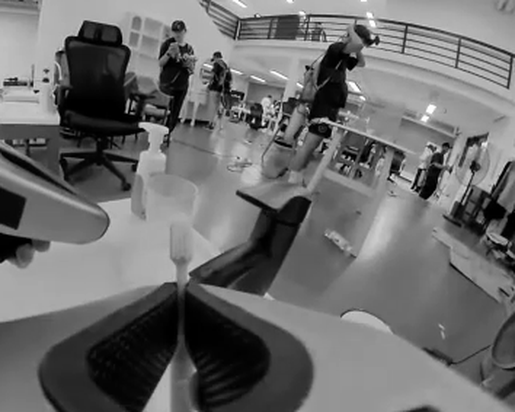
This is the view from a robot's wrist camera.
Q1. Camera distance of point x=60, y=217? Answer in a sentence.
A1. From the lens, point x=60, y=217 is about 0.09 metres away.

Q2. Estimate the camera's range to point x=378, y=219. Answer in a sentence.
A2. From the viewpoint of this photo, point x=378, y=219 is 2.47 metres away.

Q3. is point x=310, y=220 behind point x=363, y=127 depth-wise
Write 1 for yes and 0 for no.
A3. 1

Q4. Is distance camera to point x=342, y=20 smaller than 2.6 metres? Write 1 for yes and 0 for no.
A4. 0

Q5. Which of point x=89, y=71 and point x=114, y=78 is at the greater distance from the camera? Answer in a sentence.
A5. Of the pair point x=89, y=71 and point x=114, y=78, the one farther out is point x=114, y=78.

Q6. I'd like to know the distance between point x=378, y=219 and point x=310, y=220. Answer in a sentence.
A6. The Euclidean distance from point x=378, y=219 to point x=310, y=220 measures 1.10 metres.

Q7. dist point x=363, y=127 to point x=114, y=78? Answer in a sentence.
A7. Measured point to point, point x=363, y=127 and point x=114, y=78 are 1.85 metres apart.

